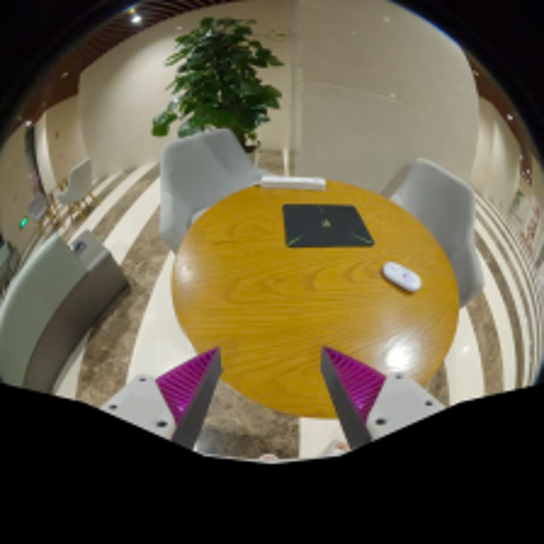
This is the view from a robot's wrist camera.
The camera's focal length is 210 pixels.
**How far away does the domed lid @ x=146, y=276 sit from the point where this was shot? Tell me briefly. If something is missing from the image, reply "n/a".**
n/a

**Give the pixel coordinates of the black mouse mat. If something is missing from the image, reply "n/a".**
x=326, y=227

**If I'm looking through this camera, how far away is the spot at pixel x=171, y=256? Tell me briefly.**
I'd say 1631 millimetres.

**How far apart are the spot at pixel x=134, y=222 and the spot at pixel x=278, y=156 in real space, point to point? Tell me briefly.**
2439 millimetres

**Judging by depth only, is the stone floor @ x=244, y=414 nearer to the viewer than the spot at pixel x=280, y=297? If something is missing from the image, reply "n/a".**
No

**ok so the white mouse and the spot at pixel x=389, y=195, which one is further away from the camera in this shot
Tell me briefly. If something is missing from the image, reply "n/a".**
The spot at pixel x=389, y=195, by depth.

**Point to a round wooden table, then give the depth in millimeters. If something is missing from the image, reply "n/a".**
x=268, y=304, 424 millimetres

